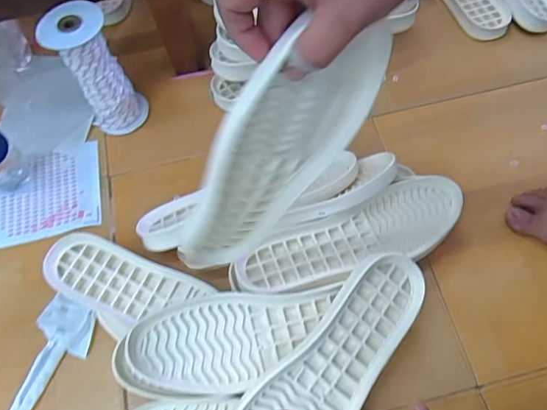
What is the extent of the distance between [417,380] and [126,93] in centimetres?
54.4

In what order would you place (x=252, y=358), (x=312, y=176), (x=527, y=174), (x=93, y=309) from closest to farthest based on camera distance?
(x=312, y=176)
(x=252, y=358)
(x=93, y=309)
(x=527, y=174)

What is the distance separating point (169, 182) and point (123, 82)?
0.152m

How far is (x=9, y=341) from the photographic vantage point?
0.573 m

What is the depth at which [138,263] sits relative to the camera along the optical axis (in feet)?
1.792

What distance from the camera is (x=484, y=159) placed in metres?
0.628

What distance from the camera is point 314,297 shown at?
1.588ft

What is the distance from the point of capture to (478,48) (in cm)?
71.3

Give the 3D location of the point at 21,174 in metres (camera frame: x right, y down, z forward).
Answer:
(-0.362, -0.044, 0.670)

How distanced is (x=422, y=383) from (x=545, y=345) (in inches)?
6.05

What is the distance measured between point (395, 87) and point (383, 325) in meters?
0.393

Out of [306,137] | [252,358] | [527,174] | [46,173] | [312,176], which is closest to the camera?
[306,137]

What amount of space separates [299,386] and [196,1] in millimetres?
662

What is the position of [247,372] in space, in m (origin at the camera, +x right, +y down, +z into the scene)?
(-0.026, 0.174, 0.459)

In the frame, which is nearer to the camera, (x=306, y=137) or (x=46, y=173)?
(x=306, y=137)

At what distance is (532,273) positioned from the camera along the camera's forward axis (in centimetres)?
54.6

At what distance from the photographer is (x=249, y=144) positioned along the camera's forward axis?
0.329 metres

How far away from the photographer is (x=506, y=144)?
0.635 meters

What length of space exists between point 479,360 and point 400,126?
13.13 inches

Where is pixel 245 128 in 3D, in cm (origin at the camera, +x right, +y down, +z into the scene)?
(-1.9, -5.3, 31.6)

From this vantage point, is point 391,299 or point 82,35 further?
point 82,35

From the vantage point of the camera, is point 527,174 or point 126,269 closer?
point 126,269

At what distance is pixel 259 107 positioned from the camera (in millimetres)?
306
